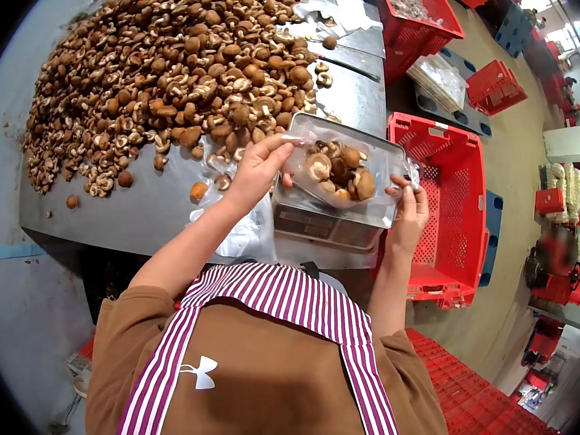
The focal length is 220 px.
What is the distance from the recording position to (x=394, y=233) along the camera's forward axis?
1.177 feet

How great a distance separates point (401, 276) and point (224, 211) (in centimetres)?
31.4

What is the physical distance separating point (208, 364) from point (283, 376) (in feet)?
0.247

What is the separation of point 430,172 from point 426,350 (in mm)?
1314

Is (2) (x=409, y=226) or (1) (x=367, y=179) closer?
(2) (x=409, y=226)

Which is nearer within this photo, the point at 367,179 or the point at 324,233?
the point at 367,179

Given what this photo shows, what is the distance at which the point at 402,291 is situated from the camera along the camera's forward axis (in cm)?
35.6

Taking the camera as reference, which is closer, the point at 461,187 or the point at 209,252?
the point at 209,252

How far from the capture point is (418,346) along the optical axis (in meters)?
1.290

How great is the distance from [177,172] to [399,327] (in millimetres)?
693

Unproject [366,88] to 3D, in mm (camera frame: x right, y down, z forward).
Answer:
(262, -452, 649)

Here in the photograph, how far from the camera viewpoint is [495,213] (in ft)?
5.341

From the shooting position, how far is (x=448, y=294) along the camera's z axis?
60.0 centimetres

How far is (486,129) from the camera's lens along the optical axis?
5.189 ft

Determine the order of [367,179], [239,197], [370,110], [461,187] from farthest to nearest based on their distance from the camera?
[461,187] → [370,110] → [367,179] → [239,197]

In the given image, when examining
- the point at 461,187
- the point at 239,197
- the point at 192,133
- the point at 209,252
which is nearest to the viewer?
the point at 239,197

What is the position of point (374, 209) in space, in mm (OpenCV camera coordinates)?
(221, -20, 557)

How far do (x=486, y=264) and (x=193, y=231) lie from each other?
283.1cm

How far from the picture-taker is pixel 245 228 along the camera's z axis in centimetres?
62.2

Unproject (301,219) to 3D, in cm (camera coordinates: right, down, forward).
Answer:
(3.1, 0.6, 59.0)

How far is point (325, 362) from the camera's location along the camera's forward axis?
0.203 meters

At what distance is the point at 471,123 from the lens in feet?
4.850

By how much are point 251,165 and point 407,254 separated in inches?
11.41
